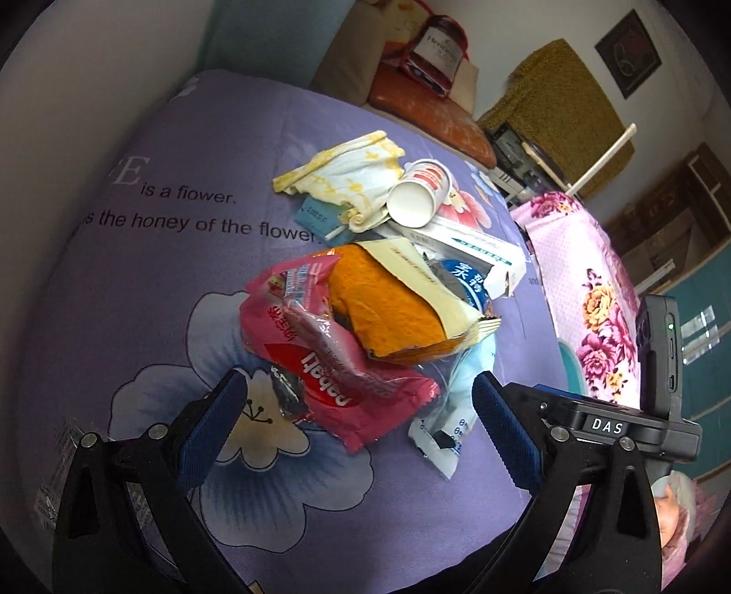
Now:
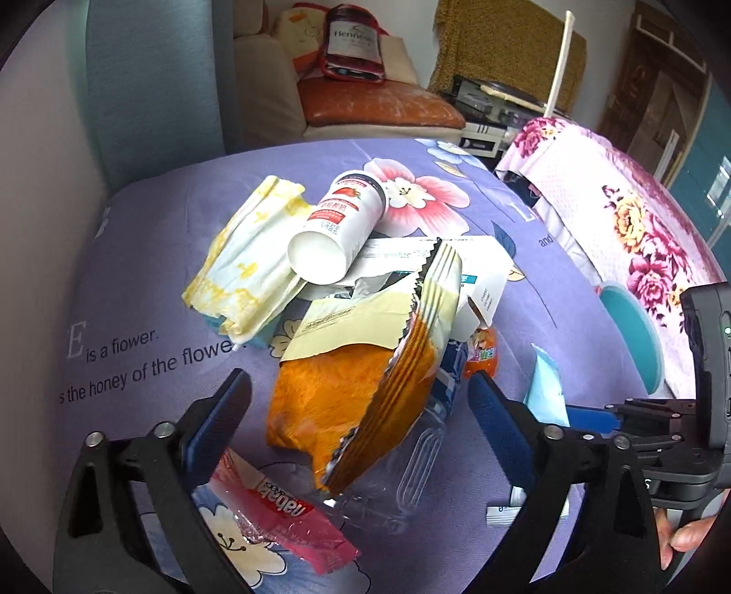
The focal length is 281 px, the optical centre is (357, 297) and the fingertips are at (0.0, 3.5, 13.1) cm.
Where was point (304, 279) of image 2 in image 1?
[389, 215]
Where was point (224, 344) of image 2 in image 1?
[303, 234]
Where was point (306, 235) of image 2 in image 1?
[413, 186]
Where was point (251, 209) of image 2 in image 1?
[361, 146]
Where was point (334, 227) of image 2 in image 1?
[433, 191]
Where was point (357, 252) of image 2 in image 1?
[430, 217]
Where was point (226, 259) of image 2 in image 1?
[337, 170]
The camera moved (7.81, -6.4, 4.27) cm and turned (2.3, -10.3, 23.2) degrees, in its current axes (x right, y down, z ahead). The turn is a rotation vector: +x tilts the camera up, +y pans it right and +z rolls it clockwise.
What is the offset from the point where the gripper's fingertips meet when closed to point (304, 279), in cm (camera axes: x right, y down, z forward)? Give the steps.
Match in image 1: (389, 215)
Lens distortion: small
With the camera's turn undone = (389, 215) rotated by (-2.3, 10.3, -23.2) degrees = (406, 209)
Disparity in x = 406 - 304 = 102 px
Pixels from centre = 406 - 357 = 49 px
Depth = (focal length × move right - pixels from centre × move ahead) / disparity = (281 × 7.81 - 49 × 4.27) / 102 = (2194.61 - 209.23) / 102 = 1985.38 / 102 = 19.5 cm
Right of the camera = (x - centre x) × depth / focal length = (304 - 357) × 19.5 / 281 = -3.7 cm
Down from the camera = (y - centre y) × depth / focal length = (279 - 297) × 19.5 / 281 = -1.2 cm
Offset = (right, down, depth) - fingertips = (-3.7, -1.2, 19.5) - (0.0, 3.5, 13.1) = (-3.7, -4.7, 6.4) cm
Would the fingertips close on that exact spot? no
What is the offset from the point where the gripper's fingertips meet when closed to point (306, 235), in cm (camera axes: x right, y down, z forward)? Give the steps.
Match in image 1: (413, 186)
Lens distortion: small
With the camera's turn undone = (413, 186) rotated by (-2.3, 10.3, -23.2) degrees = (417, 171)
Disparity in x = 417 - 306 = 111 px
Pixels from centre = 417 - 357 = 60 px
Depth = (focal length × move right - pixels from centre × move ahead) / disparity = (281 × 7.81 - 60 × 4.27) / 111 = (2194.61 - 256.2) / 111 = 1938.41 / 111 = 17.5 cm
Right of the camera ≈ -3.3 cm
Down from the camera ≈ -4.0 cm
Offset = (right, down, depth) - fingertips = (-3.3, -4.0, 17.5) - (0.0, 3.5, 13.1) = (-3.3, -7.5, 4.4) cm
Would the fingertips close on that exact spot? no
